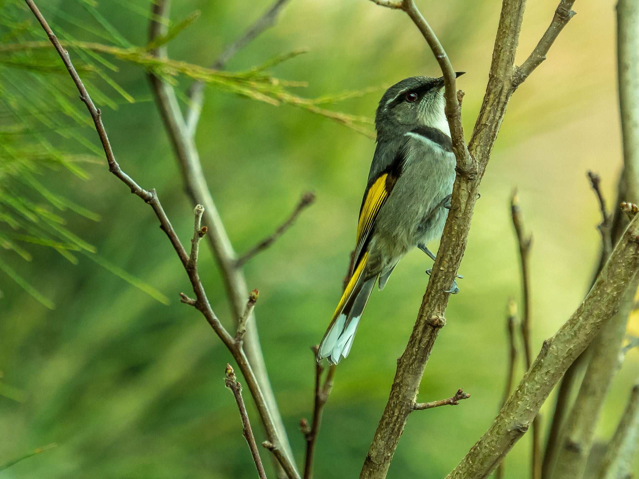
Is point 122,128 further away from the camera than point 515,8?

yes

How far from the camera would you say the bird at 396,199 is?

36cm

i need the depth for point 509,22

24cm

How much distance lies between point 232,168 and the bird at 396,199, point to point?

13cm

